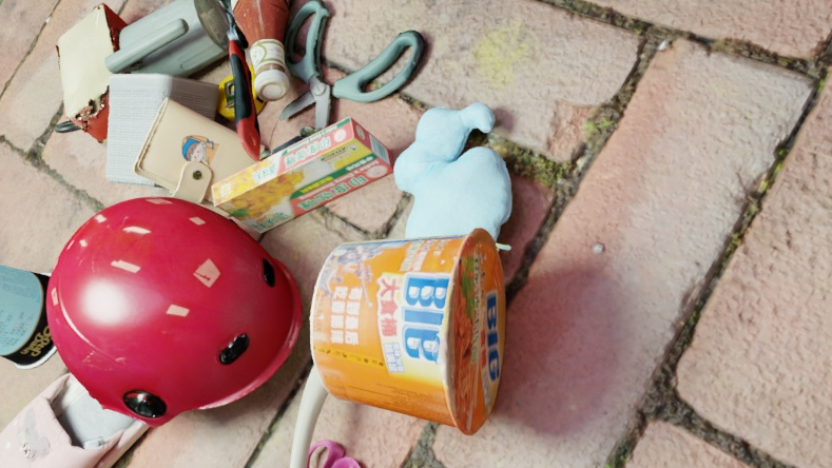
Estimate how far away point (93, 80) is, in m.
1.086
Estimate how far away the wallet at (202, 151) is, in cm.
96.8
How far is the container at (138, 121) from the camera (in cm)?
101.6
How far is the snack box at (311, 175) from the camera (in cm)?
90.3
